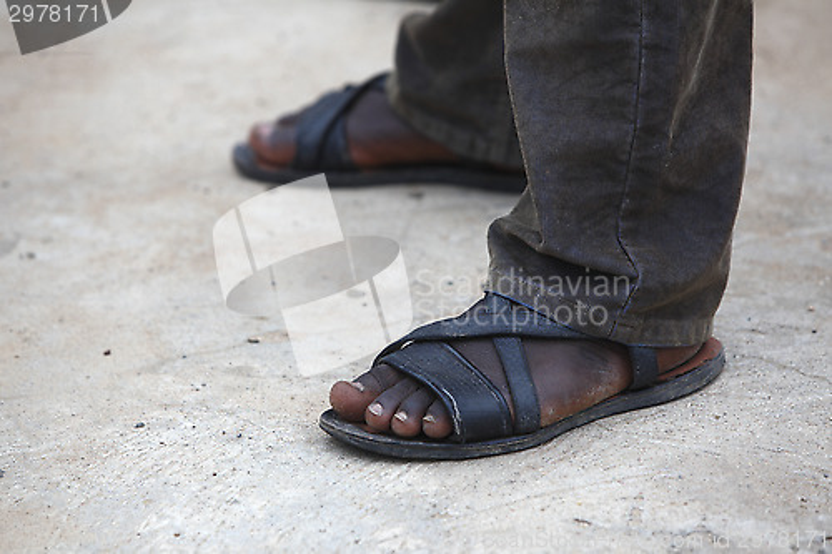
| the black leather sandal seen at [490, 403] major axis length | 27 cm |
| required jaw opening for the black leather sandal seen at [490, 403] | 10 cm |
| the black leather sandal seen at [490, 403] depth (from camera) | 96 cm |
